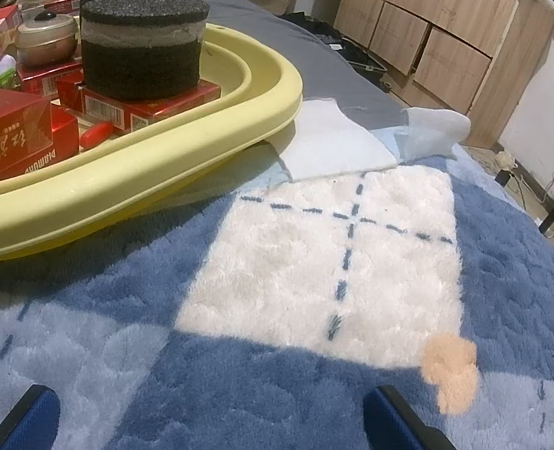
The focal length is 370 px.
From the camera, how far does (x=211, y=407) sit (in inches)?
4.00

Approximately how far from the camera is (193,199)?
16.2cm

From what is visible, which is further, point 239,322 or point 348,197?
point 348,197

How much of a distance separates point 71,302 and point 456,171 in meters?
0.222

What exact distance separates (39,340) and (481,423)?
0.166m

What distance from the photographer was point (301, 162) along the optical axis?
190 mm

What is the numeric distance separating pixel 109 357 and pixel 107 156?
0.068 meters

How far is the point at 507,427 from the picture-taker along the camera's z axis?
0.381 ft

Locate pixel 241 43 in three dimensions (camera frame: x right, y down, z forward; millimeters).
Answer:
(-20, -130, 245)

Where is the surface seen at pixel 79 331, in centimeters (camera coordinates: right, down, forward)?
(-6.5, 3.4, 10.8)

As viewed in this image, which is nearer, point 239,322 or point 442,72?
point 239,322

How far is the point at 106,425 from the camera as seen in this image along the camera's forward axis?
0.295 ft

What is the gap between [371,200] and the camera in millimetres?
184

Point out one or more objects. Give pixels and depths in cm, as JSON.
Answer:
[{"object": "plush blue-and-white checked blanket", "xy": [327, 294], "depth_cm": 14.4}]

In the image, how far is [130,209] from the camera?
0.459 feet

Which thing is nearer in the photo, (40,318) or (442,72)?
(40,318)

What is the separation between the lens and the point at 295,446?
0.100 m

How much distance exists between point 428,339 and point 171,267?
0.106 meters
